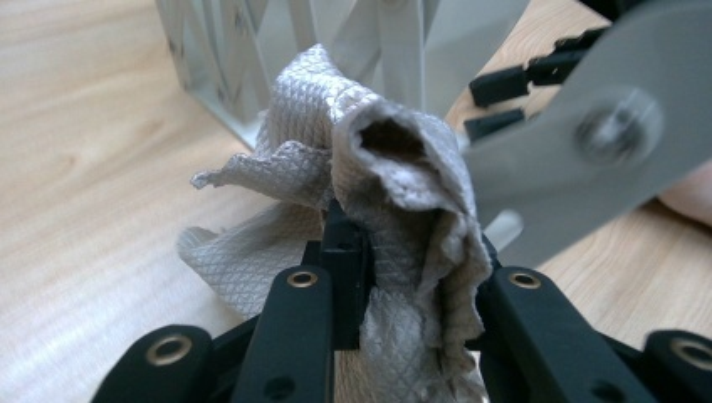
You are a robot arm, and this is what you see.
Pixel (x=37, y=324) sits 16 cm from the camera.
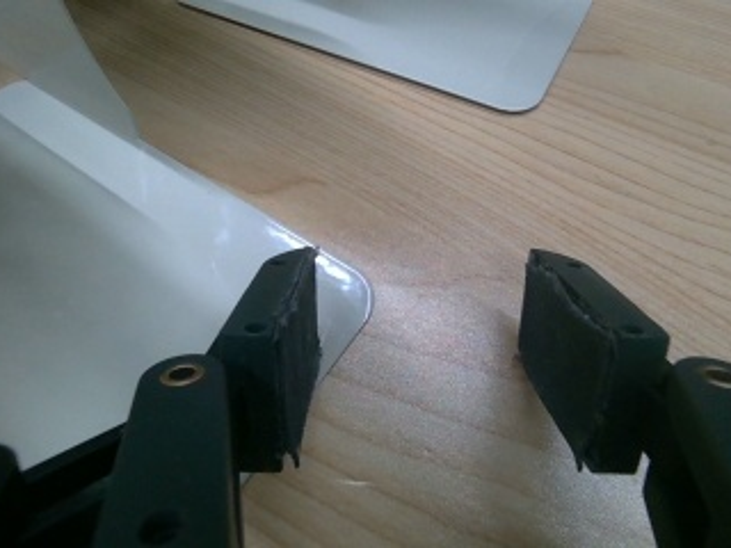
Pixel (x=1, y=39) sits 17 cm from the camera.
